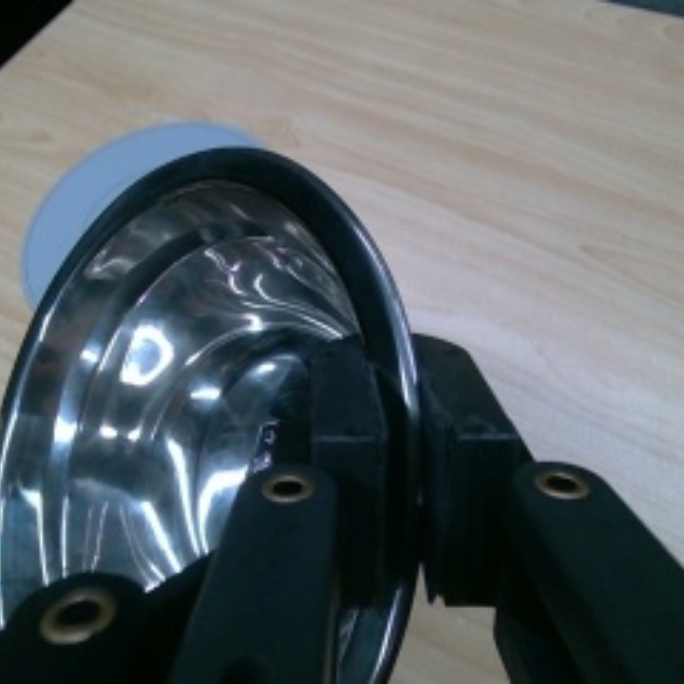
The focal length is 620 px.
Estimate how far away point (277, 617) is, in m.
0.053
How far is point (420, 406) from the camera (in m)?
0.090
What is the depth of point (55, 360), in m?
0.174
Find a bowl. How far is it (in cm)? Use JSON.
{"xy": [172, 414], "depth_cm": 17.1}
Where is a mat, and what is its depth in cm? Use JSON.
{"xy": [106, 172], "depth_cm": 38.7}
